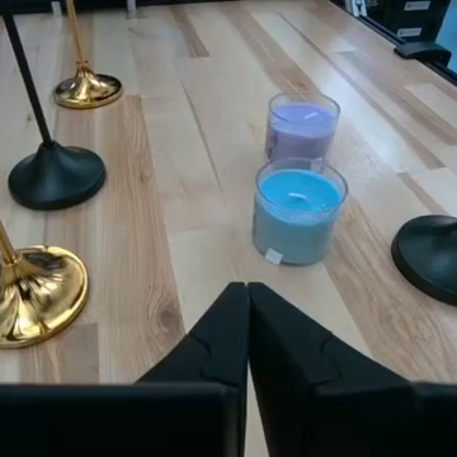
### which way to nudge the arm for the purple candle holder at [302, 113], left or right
It's right for the purple candle holder at [302, 113].

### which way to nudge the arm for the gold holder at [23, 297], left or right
It's left for the gold holder at [23, 297].

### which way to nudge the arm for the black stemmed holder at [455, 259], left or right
It's right for the black stemmed holder at [455, 259].

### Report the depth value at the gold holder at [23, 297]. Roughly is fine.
Depth: 22 cm.

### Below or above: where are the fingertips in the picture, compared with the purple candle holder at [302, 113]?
The fingertips appear below the purple candle holder at [302, 113] in the picture.

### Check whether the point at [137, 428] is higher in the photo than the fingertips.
No.

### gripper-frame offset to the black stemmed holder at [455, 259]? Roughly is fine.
The gripper should go 13 cm to the right, 4 cm down and 12 cm forward.

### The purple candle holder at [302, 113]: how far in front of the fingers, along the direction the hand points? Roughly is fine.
23 cm from the fingertips.

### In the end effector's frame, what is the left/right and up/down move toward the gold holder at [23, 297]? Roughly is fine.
To center the gold holder at [23, 297] on the tool axis, the gripper moves 11 cm to the left and 5 cm down.

